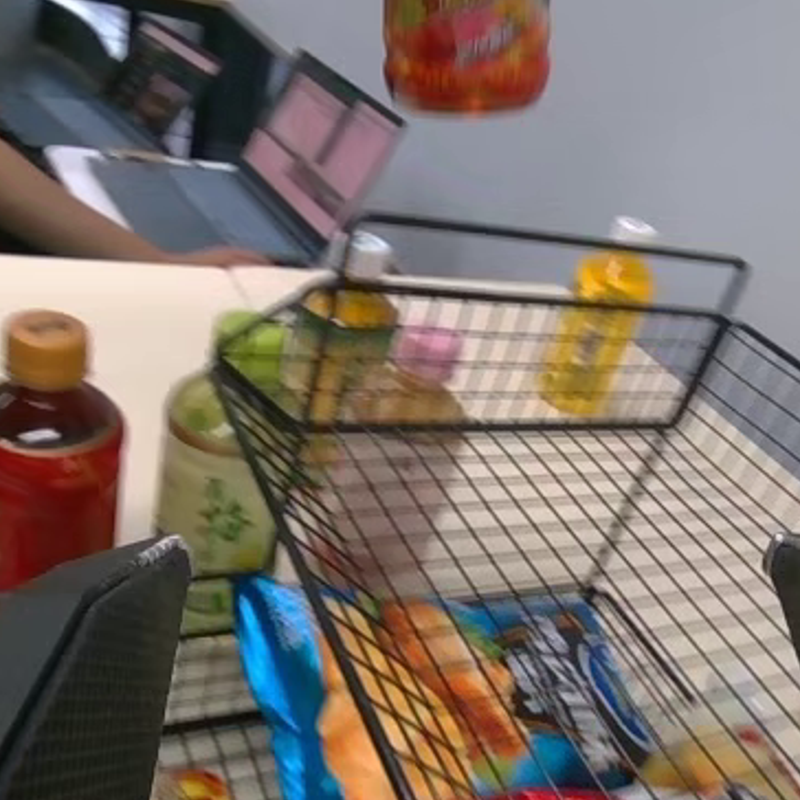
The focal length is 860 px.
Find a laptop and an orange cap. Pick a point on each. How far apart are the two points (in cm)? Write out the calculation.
Laptop: pixel (324, 139), depth ≈ 119.5 cm
Orange cap: pixel (47, 341), depth ≈ 29.8 cm
Difference across the image ≈ 42.9 cm
Depth difference = 119.5 - 29.8 = 89.7 cm
Total distance = √(difference across the image² + depth difference²) = √(42.9² + 89.7²) = 99.4 cm
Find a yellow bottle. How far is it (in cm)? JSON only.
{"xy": [579, 368], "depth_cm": 69.1}
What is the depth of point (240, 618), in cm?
32.9
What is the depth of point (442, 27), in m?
0.263
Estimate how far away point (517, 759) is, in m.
0.296
